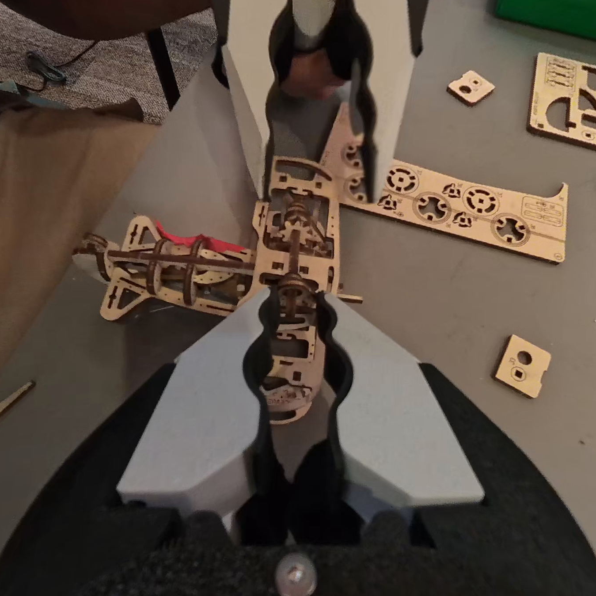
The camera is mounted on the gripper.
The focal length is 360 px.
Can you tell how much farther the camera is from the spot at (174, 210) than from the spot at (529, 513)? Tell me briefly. The spot at (174, 210) sits 7.0 inches further back.
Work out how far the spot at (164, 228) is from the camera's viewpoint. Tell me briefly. That's 9.0 inches.
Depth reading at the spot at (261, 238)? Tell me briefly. Roughly 6.7 inches from the viewpoint.
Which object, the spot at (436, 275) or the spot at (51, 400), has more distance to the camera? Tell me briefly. The farther one is the spot at (436, 275).
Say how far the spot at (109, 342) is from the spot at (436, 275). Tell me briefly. They're about 7.6 inches apart.
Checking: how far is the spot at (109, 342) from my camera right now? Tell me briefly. 7.6 inches from the camera.
